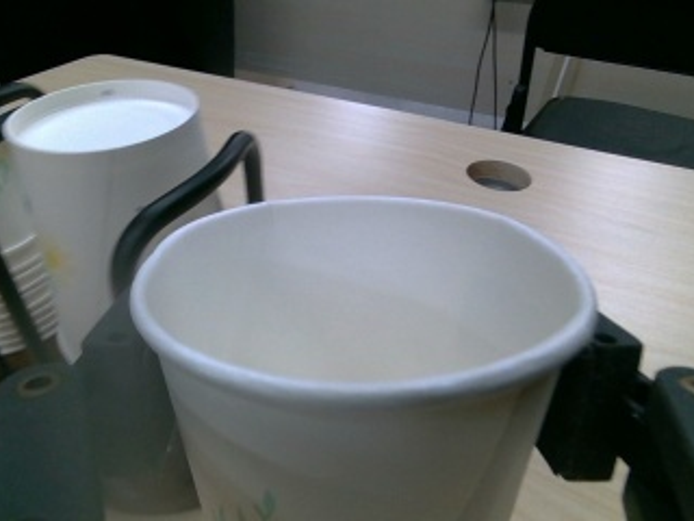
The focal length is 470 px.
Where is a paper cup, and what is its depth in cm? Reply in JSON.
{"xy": [363, 359], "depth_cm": 11.2}
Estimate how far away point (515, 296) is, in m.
0.085
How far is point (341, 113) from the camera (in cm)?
46.8
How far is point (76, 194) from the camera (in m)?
0.120
